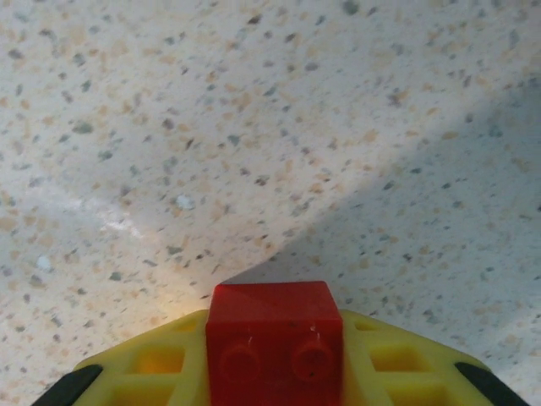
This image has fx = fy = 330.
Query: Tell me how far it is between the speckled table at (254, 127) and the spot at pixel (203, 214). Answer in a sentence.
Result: The speckled table at (254, 127) and the spot at pixel (203, 214) are 2.6 cm apart.
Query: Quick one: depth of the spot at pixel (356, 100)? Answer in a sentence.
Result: Measured from the camera, the spot at pixel (356, 100) is 8.3 cm away.
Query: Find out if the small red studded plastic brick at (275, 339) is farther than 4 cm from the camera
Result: yes
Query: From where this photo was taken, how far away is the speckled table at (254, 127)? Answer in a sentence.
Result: Relative to the camera, the speckled table at (254, 127) sits at a depth of 8.3 cm.
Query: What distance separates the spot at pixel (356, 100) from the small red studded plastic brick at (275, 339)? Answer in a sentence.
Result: The spot at pixel (356, 100) and the small red studded plastic brick at (275, 339) are 6.1 cm apart.
